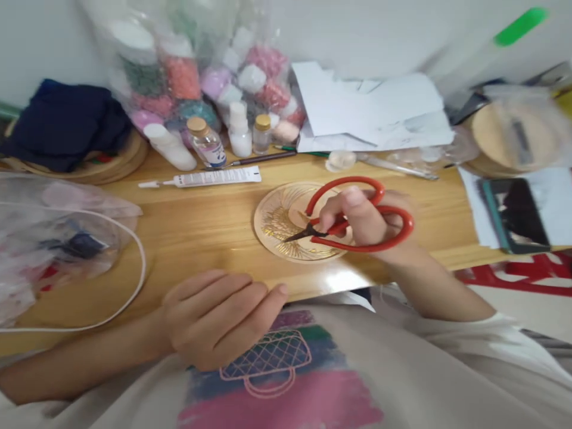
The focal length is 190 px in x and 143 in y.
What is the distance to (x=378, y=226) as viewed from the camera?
13.6cm

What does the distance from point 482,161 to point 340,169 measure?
215 millimetres

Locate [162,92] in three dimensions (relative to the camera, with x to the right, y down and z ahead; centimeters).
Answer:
(-12.2, -16.0, 17.8)

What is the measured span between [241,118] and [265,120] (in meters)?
0.03

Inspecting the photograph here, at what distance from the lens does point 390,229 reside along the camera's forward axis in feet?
0.46

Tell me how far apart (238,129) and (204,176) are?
89 millimetres

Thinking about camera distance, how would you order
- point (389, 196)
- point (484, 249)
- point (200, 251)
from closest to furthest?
1. point (389, 196)
2. point (200, 251)
3. point (484, 249)

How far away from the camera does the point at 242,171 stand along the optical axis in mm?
264

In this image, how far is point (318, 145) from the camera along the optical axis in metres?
0.28

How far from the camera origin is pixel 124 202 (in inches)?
8.86

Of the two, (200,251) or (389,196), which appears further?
(200,251)

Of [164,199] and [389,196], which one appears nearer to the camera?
[389,196]

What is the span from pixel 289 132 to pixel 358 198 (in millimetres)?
203

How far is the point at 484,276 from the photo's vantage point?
93.6 cm

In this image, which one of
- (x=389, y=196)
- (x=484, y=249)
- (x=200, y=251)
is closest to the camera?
(x=389, y=196)

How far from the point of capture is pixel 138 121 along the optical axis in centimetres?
20.4

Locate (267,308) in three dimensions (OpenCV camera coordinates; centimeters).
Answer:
(-1.3, 8.3, 12.5)

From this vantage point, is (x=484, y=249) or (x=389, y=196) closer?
(x=389, y=196)

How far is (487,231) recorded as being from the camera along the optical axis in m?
0.32

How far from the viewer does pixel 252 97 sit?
208mm

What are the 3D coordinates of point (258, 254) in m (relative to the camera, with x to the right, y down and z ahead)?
(-0.037, 0.072, 0.251)

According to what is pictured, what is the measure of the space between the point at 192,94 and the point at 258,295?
0.26 metres

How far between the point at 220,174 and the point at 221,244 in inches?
4.98
